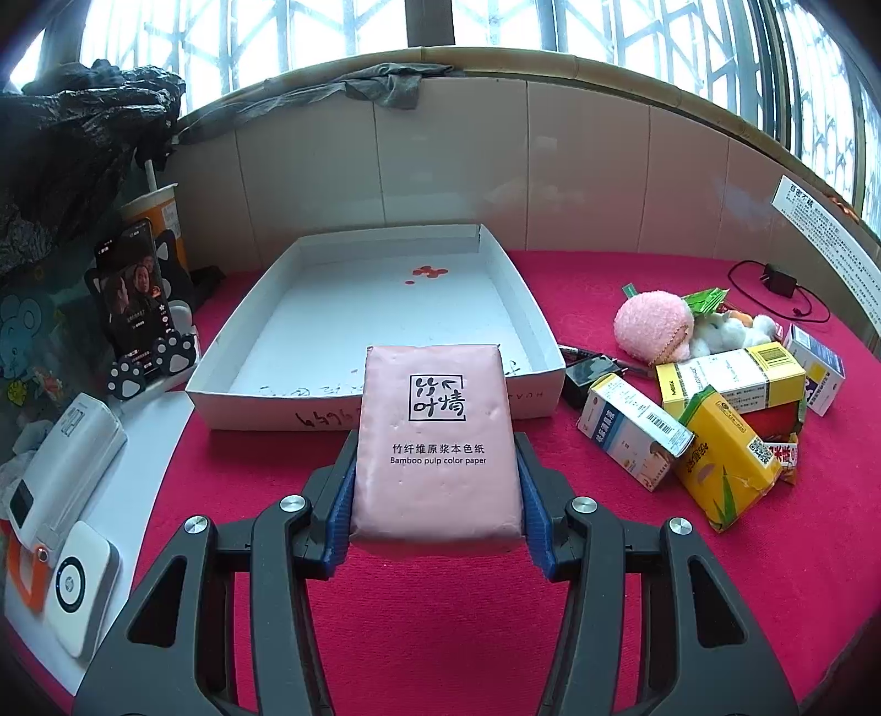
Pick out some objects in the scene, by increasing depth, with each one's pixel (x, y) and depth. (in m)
- white medicine box: [636, 432]; 0.160 m
- pink plush toy: [656, 327]; 0.222 m
- white cardboard tray: [291, 356]; 0.275 m
- white paper label: [169, 212]; 0.293 m

